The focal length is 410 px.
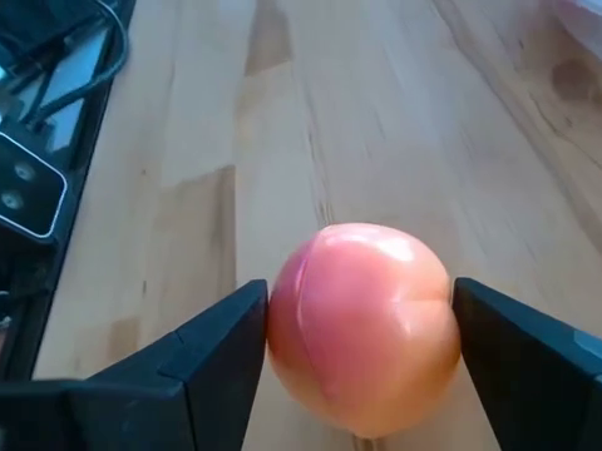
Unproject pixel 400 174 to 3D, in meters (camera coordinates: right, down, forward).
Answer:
(0.041, -0.021, 0.165)

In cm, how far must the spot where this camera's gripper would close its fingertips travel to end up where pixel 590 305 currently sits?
7.0

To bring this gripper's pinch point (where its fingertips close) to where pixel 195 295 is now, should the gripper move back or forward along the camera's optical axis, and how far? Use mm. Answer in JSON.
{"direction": "forward", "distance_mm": 60}

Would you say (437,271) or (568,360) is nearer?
(568,360)

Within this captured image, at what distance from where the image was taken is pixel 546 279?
0.125 m

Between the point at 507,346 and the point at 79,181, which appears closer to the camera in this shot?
the point at 507,346

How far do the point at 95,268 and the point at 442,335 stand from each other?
166 millimetres

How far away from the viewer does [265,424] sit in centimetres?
13.1

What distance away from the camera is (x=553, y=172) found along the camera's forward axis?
0.467 feet

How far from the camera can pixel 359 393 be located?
0.279 feet

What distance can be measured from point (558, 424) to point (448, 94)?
0.491ft

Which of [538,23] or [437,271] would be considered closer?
[437,271]

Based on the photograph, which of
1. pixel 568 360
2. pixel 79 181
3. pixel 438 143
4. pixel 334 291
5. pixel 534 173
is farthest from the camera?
pixel 79 181

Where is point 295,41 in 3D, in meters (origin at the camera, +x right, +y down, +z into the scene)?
(-0.003, -0.110, 0.244)

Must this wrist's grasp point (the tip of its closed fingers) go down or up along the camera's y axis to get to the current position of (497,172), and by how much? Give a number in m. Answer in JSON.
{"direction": "up", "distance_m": 0.039}

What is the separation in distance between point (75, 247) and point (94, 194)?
3.3 cm

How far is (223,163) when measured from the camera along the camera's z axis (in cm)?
20.6

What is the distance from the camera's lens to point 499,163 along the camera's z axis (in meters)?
0.152

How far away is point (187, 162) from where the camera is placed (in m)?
0.217

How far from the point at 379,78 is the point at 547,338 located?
0.162 meters

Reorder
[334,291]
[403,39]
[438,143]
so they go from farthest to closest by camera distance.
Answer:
[403,39]
[438,143]
[334,291]

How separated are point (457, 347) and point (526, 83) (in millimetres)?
130

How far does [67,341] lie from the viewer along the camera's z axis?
179mm

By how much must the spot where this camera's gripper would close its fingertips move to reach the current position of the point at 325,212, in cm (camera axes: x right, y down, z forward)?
(-0.7, -2.5, 6.0)

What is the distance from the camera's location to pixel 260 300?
0.309 ft

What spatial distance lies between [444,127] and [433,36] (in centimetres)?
6.3

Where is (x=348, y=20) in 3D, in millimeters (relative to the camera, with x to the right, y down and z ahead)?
(28, -120, 238)
